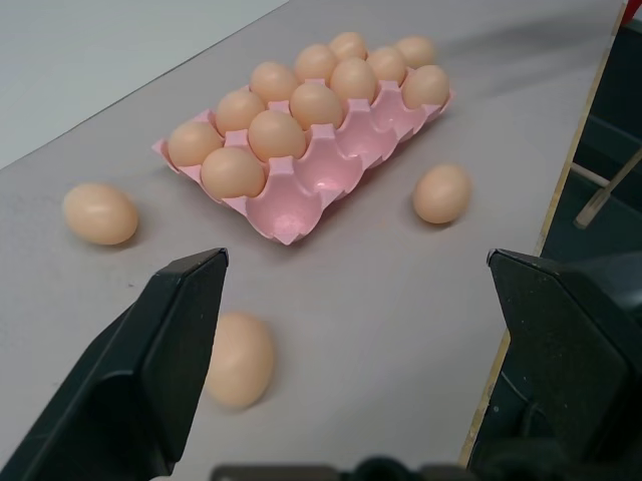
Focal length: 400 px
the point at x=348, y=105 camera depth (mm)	311
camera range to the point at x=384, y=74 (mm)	346
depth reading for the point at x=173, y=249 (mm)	260
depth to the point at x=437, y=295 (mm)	248
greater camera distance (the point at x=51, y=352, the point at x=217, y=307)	point at x=51, y=352
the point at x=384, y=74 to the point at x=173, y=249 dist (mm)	232
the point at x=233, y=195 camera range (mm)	262
